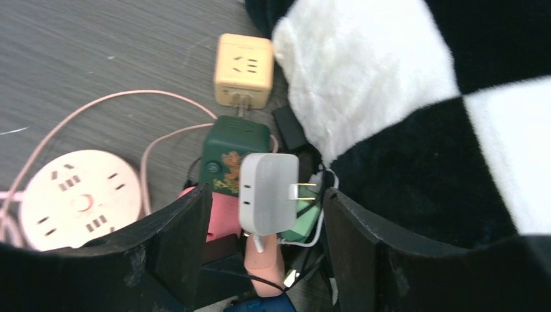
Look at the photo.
Relative to the gripper, how far over to the left or right is the pink adapter at column 224, row 225 in meters? Answer: 0.042 metres to the left.
Work out how far left or right the green adapter at column 238, row 136 is from the claw. Measure in meters. Answer: 0.026 metres to the left.
What depth would a depth sensor at the camera report for the pink adapter at column 224, row 225 in meters? Answer: 0.269 metres.
Tell me how much farther the gripper must advance to line up with the green adapter at column 238, row 136. Measure in meters. Answer: 0.091 metres.
